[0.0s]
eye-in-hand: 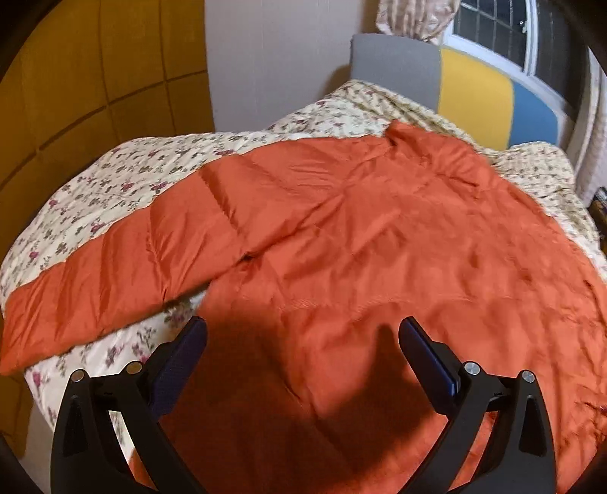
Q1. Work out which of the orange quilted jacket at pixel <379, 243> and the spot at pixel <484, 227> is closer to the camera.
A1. Measured from the camera, the closer of the orange quilted jacket at pixel <379, 243> and the spot at pixel <484, 227> is the orange quilted jacket at pixel <379, 243>.

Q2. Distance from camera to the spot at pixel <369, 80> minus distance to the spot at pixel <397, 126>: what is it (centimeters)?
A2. Relative to the spot at pixel <397, 126>, the spot at pixel <369, 80> is further back by 40.6 centimeters.

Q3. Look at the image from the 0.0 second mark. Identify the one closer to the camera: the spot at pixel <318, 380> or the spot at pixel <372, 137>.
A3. Comparing the spot at pixel <318, 380> and the spot at pixel <372, 137>, the smaller distance from the camera belongs to the spot at pixel <318, 380>.

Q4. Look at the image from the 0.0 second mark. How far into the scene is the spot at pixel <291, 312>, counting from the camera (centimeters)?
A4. The camera is separated from the spot at pixel <291, 312> by 13.8 centimeters.

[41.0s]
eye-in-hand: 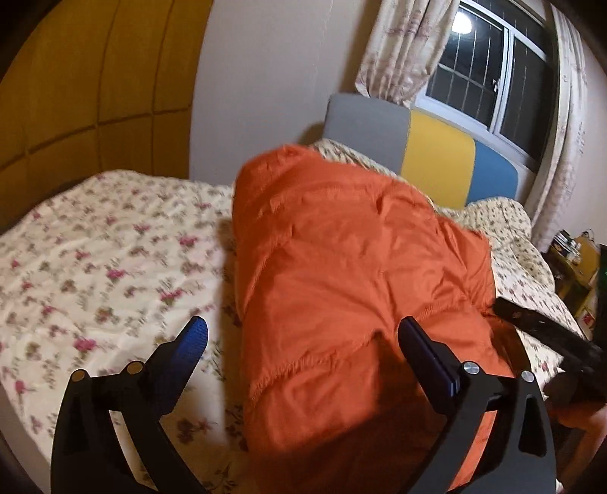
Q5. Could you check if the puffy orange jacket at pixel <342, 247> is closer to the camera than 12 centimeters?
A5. No

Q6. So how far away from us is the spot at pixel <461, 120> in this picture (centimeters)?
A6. The estimated depth of the spot at pixel <461, 120> from the camera is 101.3 centimeters.

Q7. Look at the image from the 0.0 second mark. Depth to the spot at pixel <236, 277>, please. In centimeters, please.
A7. The estimated depth of the spot at pixel <236, 277> from the camera is 14.9 centimeters.

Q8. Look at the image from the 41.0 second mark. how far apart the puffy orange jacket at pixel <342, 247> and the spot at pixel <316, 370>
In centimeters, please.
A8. The real-world distance between the puffy orange jacket at pixel <342, 247> and the spot at pixel <316, 370> is approximately 7.9 centimeters.

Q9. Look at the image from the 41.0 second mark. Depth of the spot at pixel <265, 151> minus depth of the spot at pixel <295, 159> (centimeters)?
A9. Relative to the camera, the spot at pixel <265, 151> is deeper than the spot at pixel <295, 159> by 109.9 centimeters.

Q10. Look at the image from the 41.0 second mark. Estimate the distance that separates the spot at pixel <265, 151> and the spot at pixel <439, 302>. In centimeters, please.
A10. Going straight from the spot at pixel <265, 151> to the spot at pixel <439, 302> covers 140.9 centimeters.

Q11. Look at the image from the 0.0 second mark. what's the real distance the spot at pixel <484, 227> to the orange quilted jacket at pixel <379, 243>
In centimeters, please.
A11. Straight-line distance, the spot at pixel <484, 227> to the orange quilted jacket at pixel <379, 243>: 15.3 centimeters.

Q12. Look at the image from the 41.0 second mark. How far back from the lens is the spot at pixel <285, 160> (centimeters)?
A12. The picture puts the spot at pixel <285, 160> at a depth of 22.8 centimeters.

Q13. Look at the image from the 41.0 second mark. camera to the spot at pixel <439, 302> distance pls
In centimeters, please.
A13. Relative to the camera, the spot at pixel <439, 302> sits at a depth of 12.9 centimeters.

